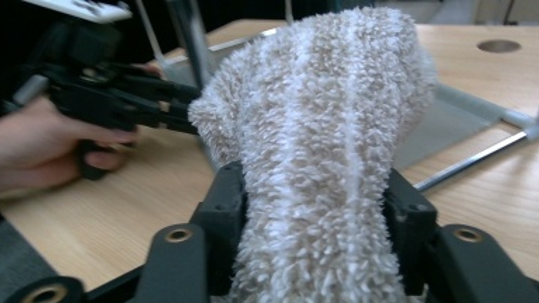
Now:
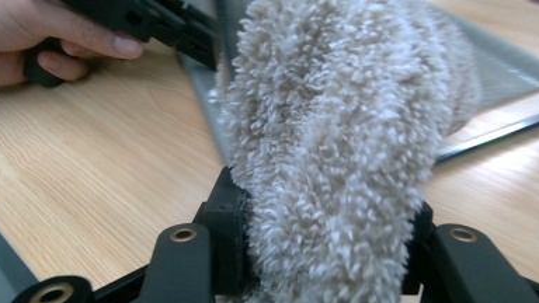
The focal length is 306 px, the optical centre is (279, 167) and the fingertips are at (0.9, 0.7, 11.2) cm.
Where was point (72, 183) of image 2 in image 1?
[124, 251]
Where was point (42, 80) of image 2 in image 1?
[90, 174]
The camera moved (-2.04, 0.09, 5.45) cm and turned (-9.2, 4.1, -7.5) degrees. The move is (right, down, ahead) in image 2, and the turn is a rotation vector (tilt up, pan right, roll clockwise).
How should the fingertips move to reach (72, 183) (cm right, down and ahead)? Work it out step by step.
Same point in image 1: (124, 251)
Lens distortion: small
Without the rotation = (124, 251) rotated by (9.2, -4.1, 7.5) degrees = (93, 180)
Shift in x = 93 − 72 = 21 px
Pixels from centre = 93 − 279 = -186 px
Depth = (focal length × move right − pixels from centre × move ahead) / shift = (306 × (-2.04) − (-186) × 5.45) / 21 = (-624.24 − (-1013.7)) / 21 = 389.46 / 21 = 18.5 cm
Right of the camera ≈ -12.7 cm
Down from the camera ≈ 0.9 cm
From the fingertips = (right, down, depth) − fingertips = (-12.7, 0.9, 18.5) − (0.9, 0.7, 11.2) = (-13.6, 0.2, 7.3) cm
Is that point where the fingertips would close? no
